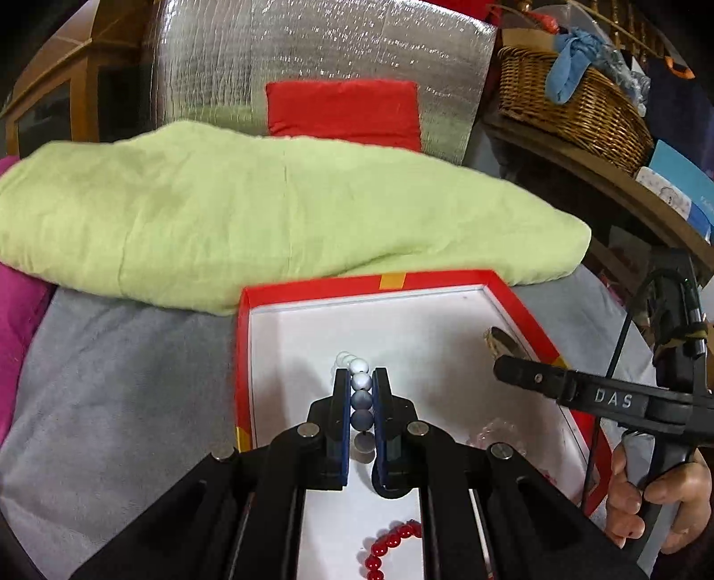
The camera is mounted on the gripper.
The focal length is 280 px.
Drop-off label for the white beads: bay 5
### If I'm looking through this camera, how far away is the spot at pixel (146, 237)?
Around 16.2 cm.

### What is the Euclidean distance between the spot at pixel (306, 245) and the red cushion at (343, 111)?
Around 54.7 cm.

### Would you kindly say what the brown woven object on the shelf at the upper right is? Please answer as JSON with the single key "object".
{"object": "basket"}

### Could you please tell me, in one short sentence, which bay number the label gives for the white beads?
The label gives bay 5.

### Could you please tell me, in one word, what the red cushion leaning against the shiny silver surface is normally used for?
Comfort

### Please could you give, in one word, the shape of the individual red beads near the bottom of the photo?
Round

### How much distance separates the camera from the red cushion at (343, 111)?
Around 55.7 cm.

